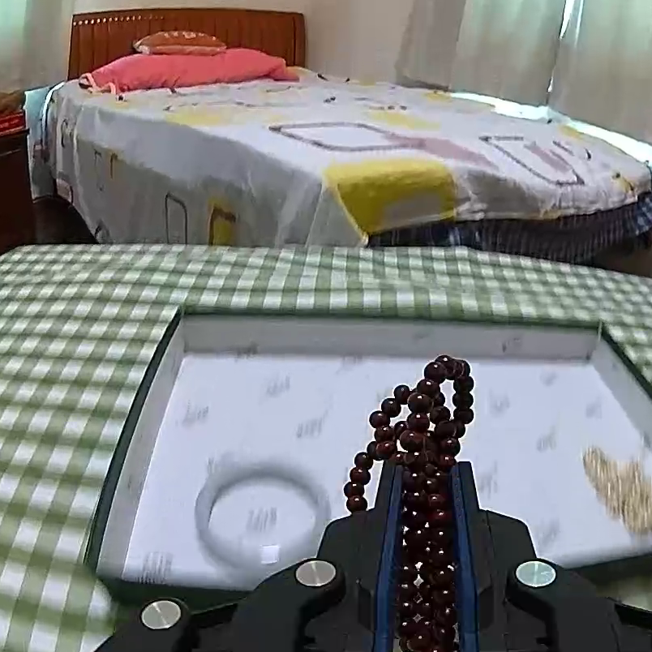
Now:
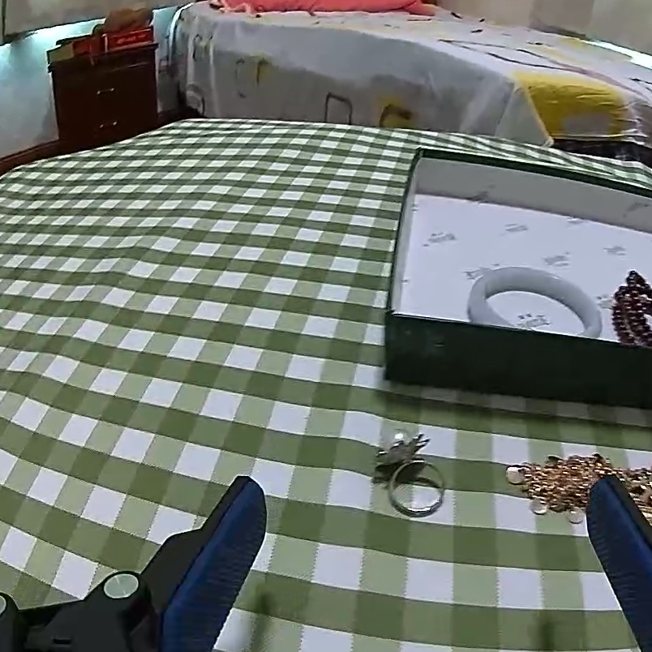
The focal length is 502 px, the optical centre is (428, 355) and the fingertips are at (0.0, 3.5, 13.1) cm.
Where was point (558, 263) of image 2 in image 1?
[311, 432]
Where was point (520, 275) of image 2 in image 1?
[252, 467]
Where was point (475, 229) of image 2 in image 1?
[233, 398]
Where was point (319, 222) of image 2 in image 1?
[88, 406]
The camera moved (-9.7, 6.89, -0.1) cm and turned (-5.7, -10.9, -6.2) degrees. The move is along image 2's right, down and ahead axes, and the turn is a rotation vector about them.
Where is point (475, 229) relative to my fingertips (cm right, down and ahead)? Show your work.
Match in image 1: (233, 398)
Lens distortion: too large to triangulate
Estimated depth ≈ 32.3 cm
Right of the camera ≈ 3.1 cm
Down from the camera ≈ -8.3 cm
From the fingertips = (right, down, depth) - fingertips = (3.1, -8.3, 32.3) - (0.0, 3.5, 13.1) = (3.1, -11.8, 19.2) cm
Between the fingers? no
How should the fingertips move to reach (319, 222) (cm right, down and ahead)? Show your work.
Match in image 1: (88, 406)
Lens distortion: too large to triangulate
Estimated depth ≈ 30.9 cm
Right of the camera ≈ -7.0 cm
Down from the camera ≈ -8.5 cm
From the fingertips = (right, down, depth) - fingertips = (-7.0, -8.5, 30.9) - (0.0, 3.5, 13.1) = (-7.0, -12.0, 17.8) cm
Between the fingers? no
